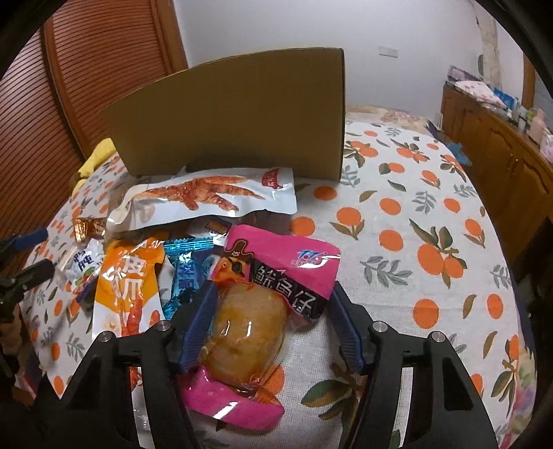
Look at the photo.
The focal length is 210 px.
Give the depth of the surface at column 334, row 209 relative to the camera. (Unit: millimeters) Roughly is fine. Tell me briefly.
170 mm from the camera.
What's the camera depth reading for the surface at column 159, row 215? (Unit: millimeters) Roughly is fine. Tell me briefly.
158 mm, roughly.
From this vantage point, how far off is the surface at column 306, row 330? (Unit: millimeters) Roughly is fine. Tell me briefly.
Roughly 110 mm from the viewpoint.
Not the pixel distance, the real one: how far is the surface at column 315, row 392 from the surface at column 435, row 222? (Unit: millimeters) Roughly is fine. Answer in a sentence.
They're about 161 mm apart.
